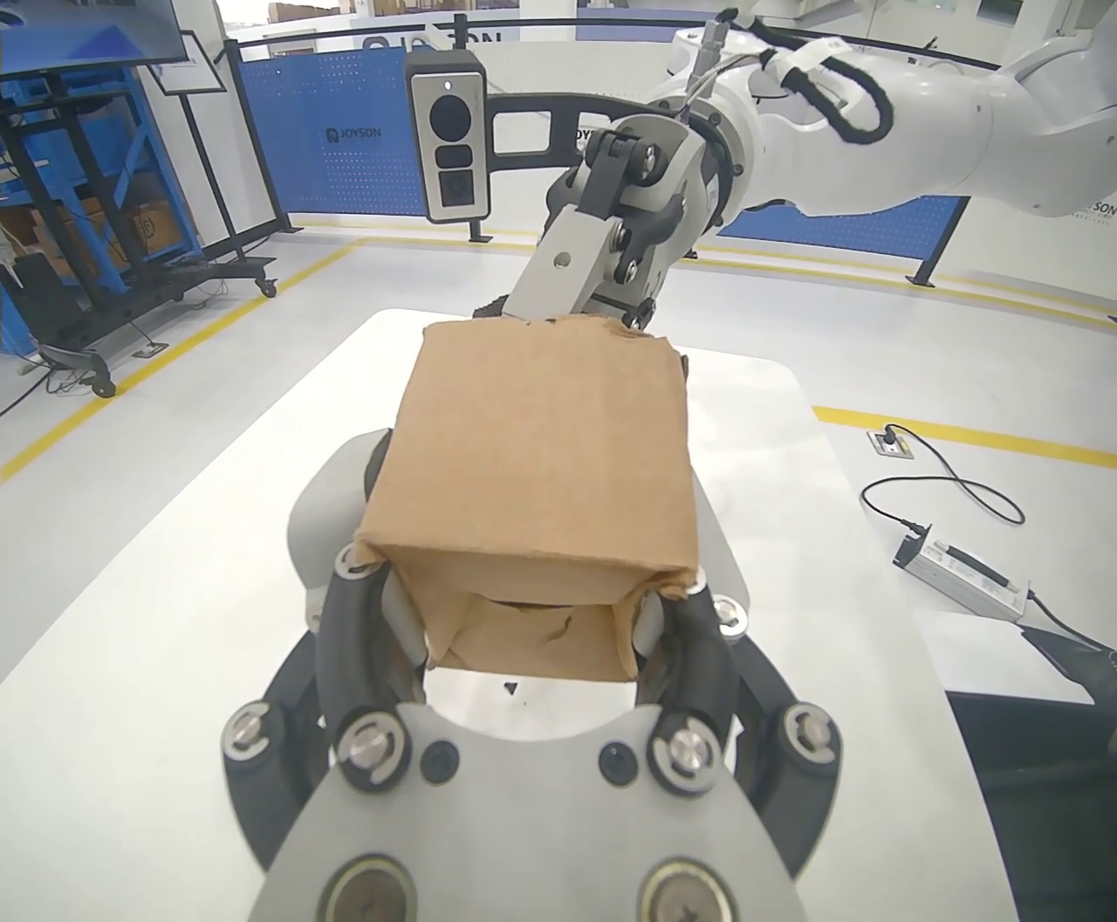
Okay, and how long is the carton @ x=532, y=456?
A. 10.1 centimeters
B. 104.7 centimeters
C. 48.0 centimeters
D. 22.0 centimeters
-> A. 10.1 centimeters
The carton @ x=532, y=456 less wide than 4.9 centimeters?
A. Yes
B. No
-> B. No
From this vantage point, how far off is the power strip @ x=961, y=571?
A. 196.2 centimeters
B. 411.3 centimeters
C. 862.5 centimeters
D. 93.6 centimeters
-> D. 93.6 centimeters
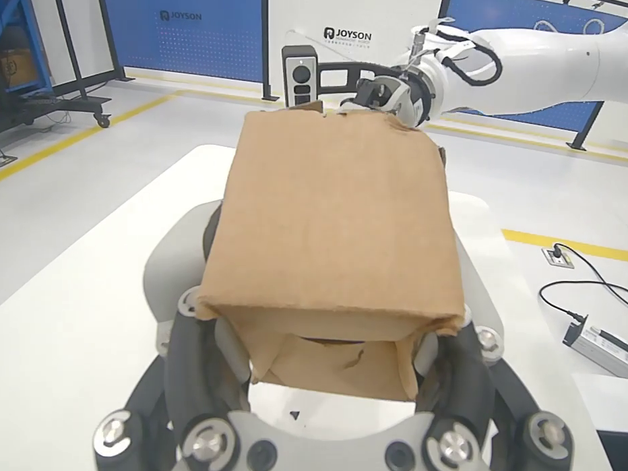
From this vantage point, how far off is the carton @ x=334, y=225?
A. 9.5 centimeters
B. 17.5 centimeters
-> A. 9.5 centimeters
